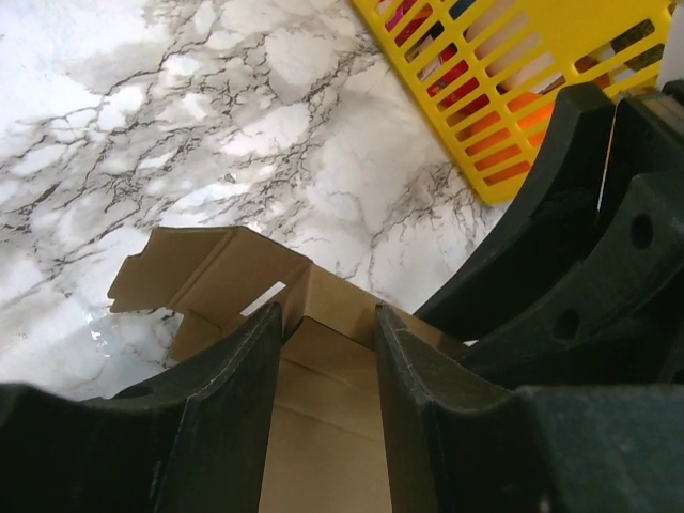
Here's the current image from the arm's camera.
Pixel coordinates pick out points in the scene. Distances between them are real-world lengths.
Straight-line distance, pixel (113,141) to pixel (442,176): 24.1 cm.
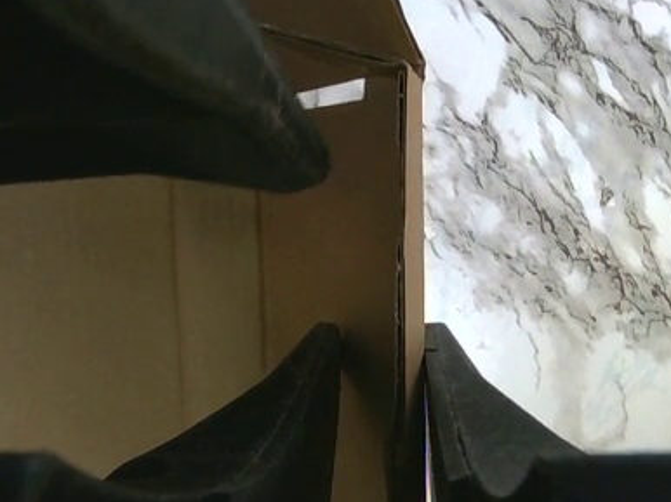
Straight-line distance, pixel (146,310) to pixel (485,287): 10.4 cm.
